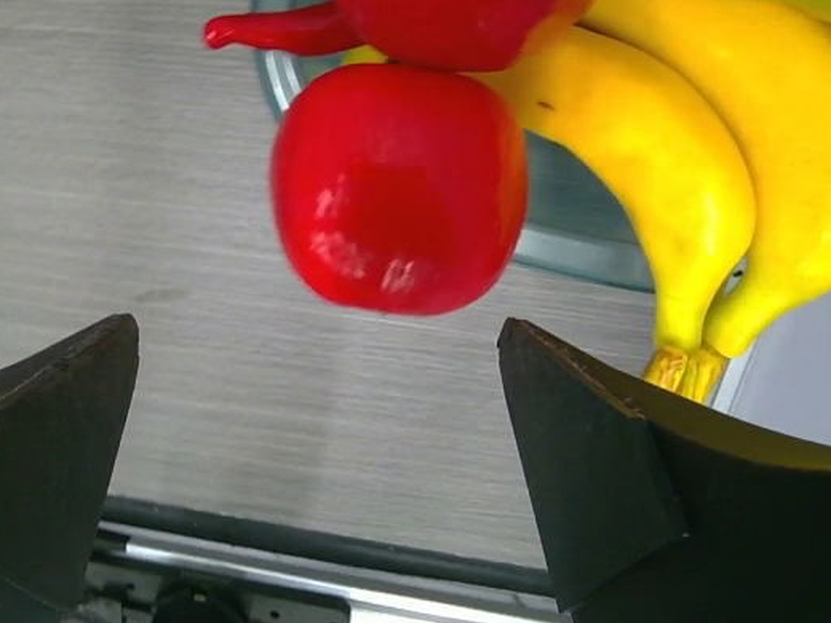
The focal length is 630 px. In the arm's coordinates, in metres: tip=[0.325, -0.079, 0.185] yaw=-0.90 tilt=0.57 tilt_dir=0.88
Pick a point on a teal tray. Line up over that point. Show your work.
Teal tray: pixel (577, 235)
Spot straight below the gripper: (327, 295)
Offset right in the picture ≈ 0.082 m
Offset up in the picture ≈ 0.000 m
Picture right, in the arm's axes = (cos(yaw), sin(yaw)) = (cos(-0.90), sin(-0.90)) = (0.622, -0.783)
Picture up, in the arm's axes = (-sin(yaw), cos(yaw)) = (0.783, 0.622)
Move = offset right × picture right + offset up × picture up = 0.082 × (0.622, -0.783) + 0.000 × (0.783, 0.622) = (0.051, -0.064) m
Goal = tip + move = (0.325, -0.079) + (0.051, -0.064) = (0.376, -0.143) m
Length of the move = √(0.051² + (-0.064)²) = 0.082 m
Lined up before the move (within 0.02 m)? 0.082 ≥ 0.02, so no
